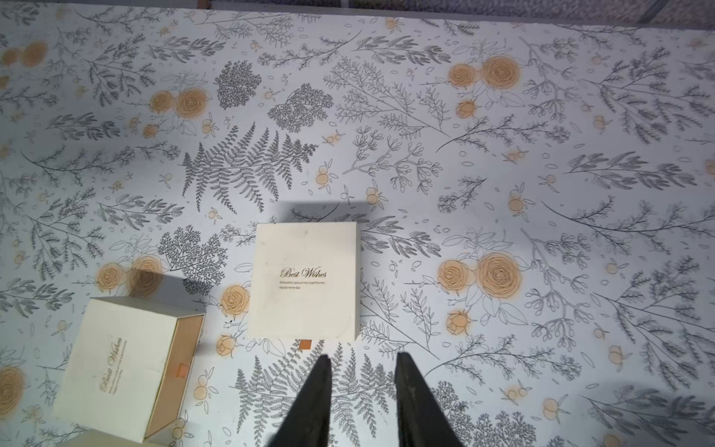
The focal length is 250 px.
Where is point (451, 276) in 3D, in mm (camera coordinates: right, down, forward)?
(85, 45, 236)

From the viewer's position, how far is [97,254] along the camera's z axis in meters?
0.278

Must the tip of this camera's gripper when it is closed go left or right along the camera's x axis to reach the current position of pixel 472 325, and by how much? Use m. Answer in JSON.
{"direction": "right", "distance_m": 0.100}

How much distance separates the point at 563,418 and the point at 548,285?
9.9cm

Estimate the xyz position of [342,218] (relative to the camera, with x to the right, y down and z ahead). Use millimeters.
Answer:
(-18, -7, 258)

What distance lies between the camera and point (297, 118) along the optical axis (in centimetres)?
28.8

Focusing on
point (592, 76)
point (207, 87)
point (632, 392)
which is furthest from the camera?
point (207, 87)

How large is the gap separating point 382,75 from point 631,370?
0.347m

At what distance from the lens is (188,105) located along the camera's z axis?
30.7 cm

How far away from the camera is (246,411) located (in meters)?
0.230

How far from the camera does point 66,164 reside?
1.008ft

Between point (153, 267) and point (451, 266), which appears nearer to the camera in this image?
point (451, 266)

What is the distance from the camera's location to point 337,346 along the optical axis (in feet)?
0.768

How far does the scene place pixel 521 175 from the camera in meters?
0.249

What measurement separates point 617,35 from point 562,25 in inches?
2.20

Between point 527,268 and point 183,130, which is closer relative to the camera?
point 527,268

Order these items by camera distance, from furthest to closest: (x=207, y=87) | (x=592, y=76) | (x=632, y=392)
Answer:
(x=207, y=87) → (x=592, y=76) → (x=632, y=392)

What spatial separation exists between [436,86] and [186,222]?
30.9 cm

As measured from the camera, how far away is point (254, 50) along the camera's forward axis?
31.5 centimetres

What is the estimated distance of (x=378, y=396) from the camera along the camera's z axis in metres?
0.222

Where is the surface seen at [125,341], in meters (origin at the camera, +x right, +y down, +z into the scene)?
(-0.204, 0.094, 0.217)

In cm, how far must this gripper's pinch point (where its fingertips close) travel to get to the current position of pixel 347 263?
12.1

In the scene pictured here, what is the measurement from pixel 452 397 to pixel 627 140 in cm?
28.4

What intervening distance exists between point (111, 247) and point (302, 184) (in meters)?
0.224

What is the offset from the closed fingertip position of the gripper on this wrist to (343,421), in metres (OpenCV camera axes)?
(-0.016, 0.110, 0.125)

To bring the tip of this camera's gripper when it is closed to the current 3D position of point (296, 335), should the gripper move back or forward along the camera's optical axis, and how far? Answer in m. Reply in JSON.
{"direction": "forward", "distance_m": 0.110}

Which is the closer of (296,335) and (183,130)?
(296,335)
